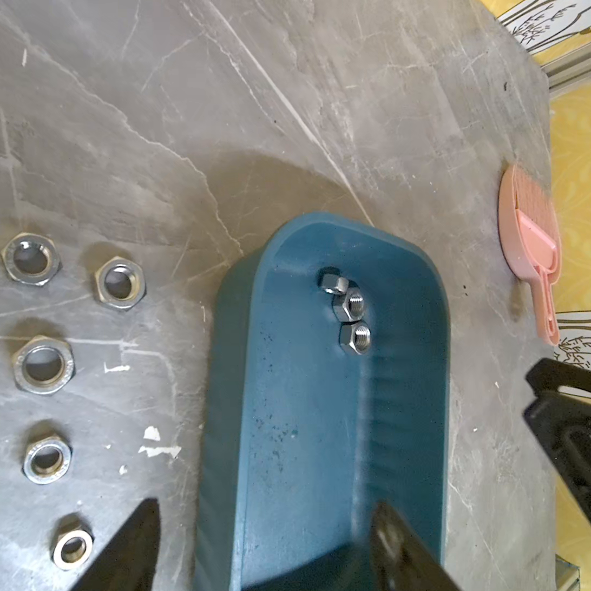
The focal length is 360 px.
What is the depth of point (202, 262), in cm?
21.9
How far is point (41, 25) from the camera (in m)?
0.175
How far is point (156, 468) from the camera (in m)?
0.200
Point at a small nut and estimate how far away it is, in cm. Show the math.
Position in the image: (121, 276)
Edges: (102, 302), (138, 265)
Apparent size = √((138 − 102)² + (302 − 265)²) = 52 px
True size ≈ 2.5 cm
Distance = focal length × true size ÷ apparent size = 360 × 2.5 ÷ 52 = 17.3 cm
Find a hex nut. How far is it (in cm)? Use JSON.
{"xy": [31, 251], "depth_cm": 16.9}
